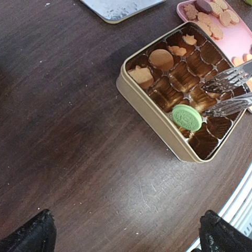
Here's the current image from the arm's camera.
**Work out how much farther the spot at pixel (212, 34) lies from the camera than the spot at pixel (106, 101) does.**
60 millimetres

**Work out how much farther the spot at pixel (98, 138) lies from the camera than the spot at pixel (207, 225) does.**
174 millimetres

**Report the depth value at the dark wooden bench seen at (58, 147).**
242 millimetres

